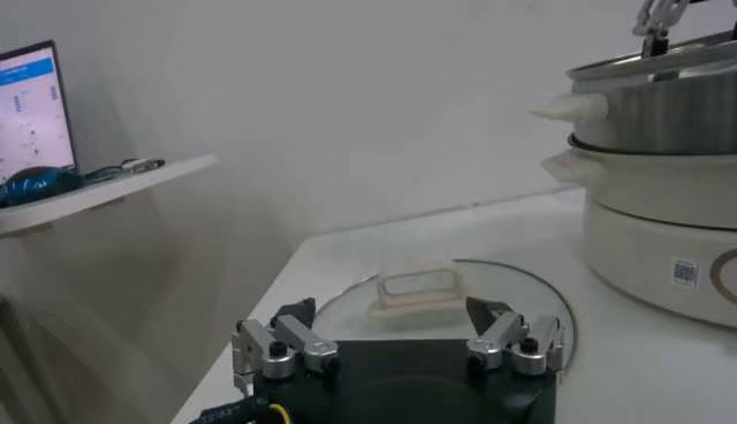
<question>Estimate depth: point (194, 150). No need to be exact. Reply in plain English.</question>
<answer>0.77m.</answer>
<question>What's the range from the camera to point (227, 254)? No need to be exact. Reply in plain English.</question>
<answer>About 0.83m from the camera.</answer>
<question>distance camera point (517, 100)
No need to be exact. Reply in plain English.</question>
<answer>0.67m or so.</answer>
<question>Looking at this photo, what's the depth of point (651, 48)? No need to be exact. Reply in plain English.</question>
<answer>0.38m.</answer>
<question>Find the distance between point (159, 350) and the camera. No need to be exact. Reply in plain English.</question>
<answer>Roughly 0.94m from the viewpoint.</answer>
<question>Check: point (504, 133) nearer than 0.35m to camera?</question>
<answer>nope</answer>
